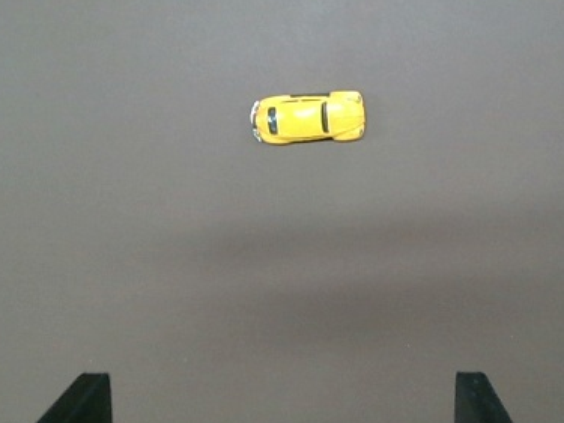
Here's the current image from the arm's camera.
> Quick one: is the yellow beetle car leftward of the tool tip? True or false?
False
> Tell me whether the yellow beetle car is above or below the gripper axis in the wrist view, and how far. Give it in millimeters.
Up by 70 mm
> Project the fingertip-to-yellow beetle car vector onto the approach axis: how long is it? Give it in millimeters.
391 mm
